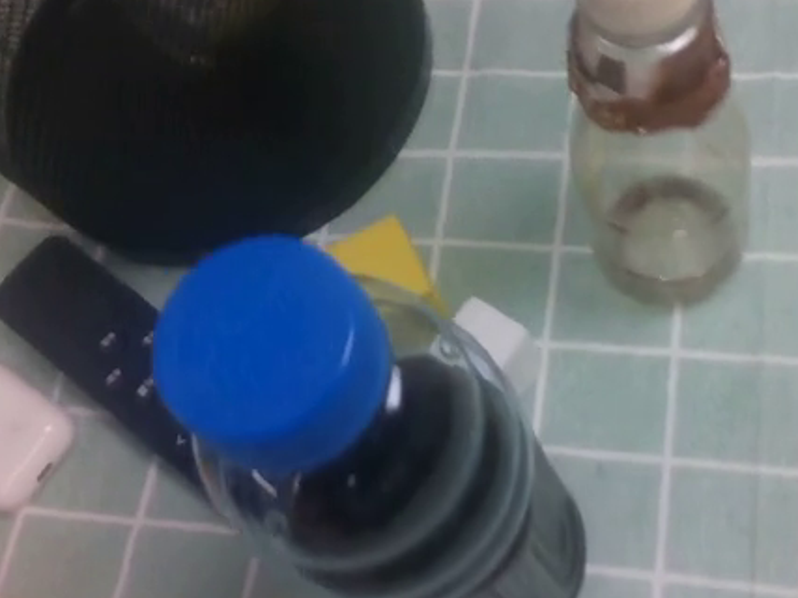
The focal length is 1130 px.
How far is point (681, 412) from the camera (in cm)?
40.7
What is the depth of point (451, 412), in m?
0.246
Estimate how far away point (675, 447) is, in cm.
40.3
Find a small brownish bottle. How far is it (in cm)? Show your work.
Location: (660, 139)
Endpoints: (578, 98), (730, 95)
Apparent span = sqrt((730 - 578)^2 + (98 - 95)^2) = 152 px
Real span: about 4.3 cm
Distance from the camera = focal length * real span / apparent span = 1130 * 4.3 / 152 = 32.0 cm
